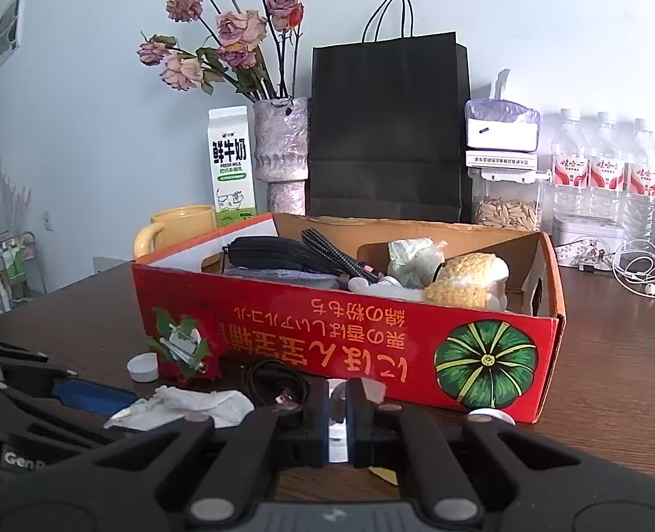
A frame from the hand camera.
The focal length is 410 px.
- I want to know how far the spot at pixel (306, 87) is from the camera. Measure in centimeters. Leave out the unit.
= 76.7
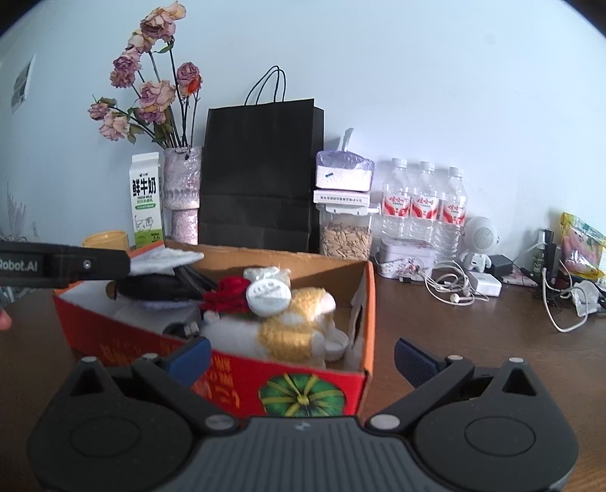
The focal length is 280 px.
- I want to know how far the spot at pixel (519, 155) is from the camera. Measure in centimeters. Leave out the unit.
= 46.9
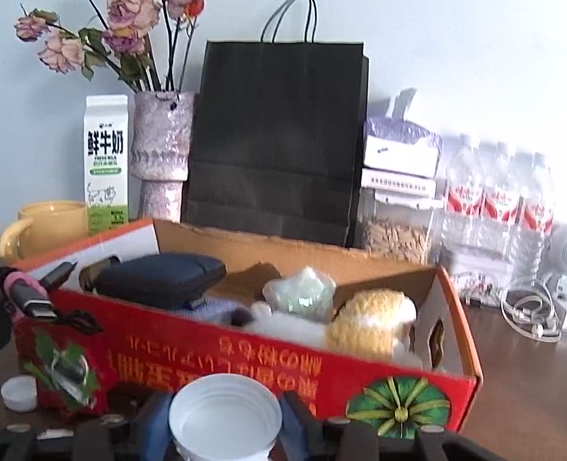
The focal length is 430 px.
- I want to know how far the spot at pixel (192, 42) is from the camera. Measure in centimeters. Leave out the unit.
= 73.1
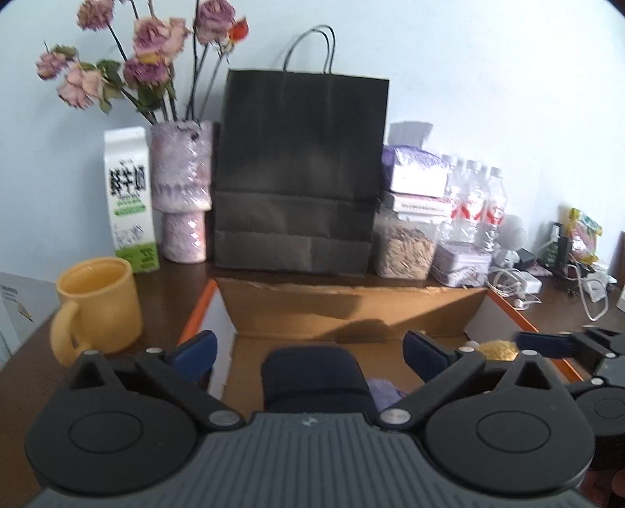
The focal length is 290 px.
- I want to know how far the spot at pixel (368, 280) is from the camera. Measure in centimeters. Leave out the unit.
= 47.7
